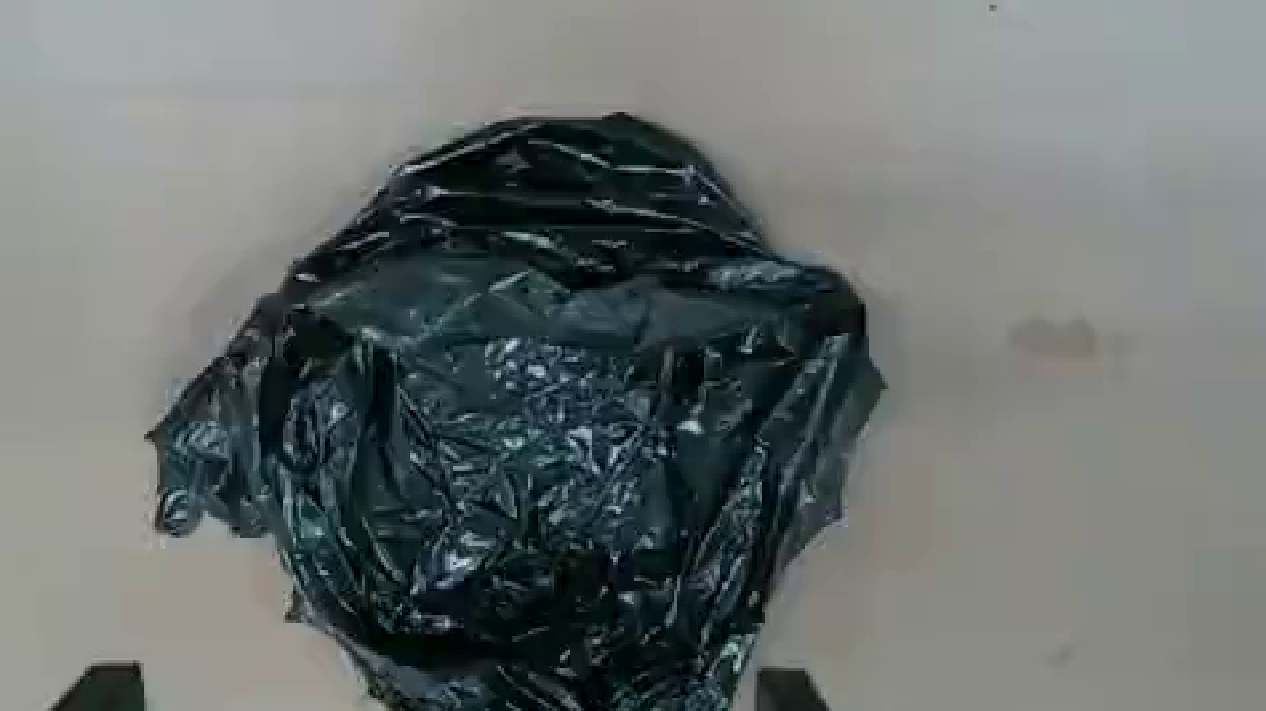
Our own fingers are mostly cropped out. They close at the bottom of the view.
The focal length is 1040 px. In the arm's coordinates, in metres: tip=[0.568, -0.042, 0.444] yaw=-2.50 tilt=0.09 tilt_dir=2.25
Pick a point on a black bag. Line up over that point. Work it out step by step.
Black bag: pixel (539, 422)
Going straight down, the gripper lands at: (501, 315)
Gap right in the picture ≈ 0.018 m
Gap up in the picture ≈ -0.087 m
Picture right, in the arm's axes = (cos(yaw), sin(yaw)) = (cos(-2.50), sin(-2.50)) = (-0.801, -0.598)
Picture up, in the arm's axes = (-sin(yaw), cos(yaw)) = (0.598, -0.801)
Move = gap right · picture right + gap up · picture up = 0.018 · (-0.801, -0.598) + (-0.087) · (0.598, -0.801) = (-0.066, 0.059) m
Target = tip + move = (0.568, -0.042) + (-0.066, 0.059) = (0.502, 0.017) m
Length of the move = √((-0.066)² + 0.059²) = 0.089 m
Lined up already (within 0.02 m)? 0.089 ≥ 0.02, so no
